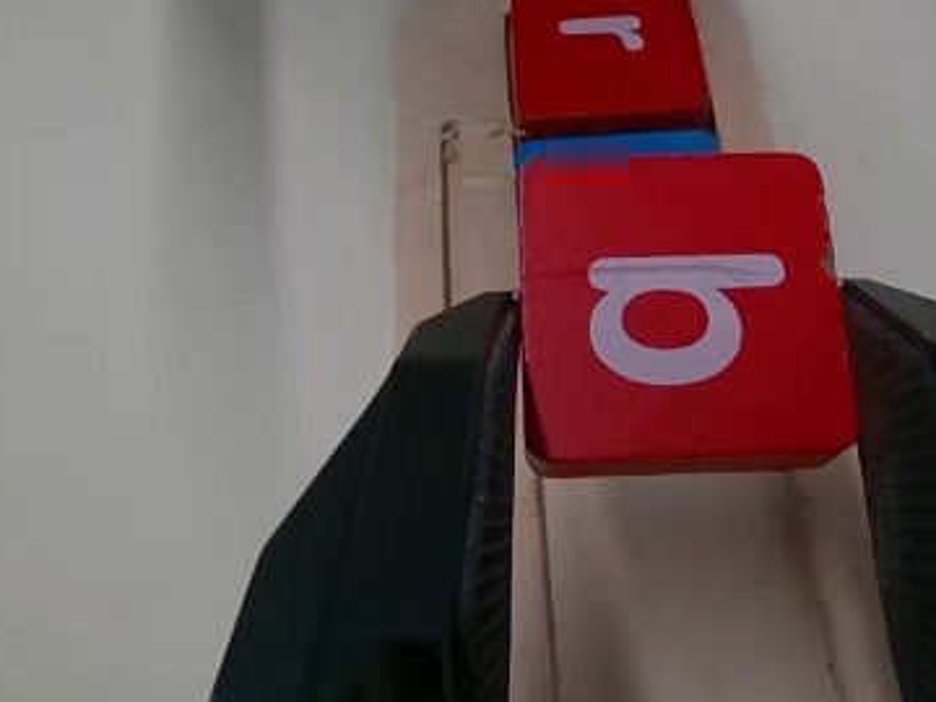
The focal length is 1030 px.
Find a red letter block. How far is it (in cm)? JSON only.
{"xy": [682, 302], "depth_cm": 9.8}
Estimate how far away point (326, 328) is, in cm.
15.2
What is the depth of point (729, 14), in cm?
19.0
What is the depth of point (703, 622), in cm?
12.4
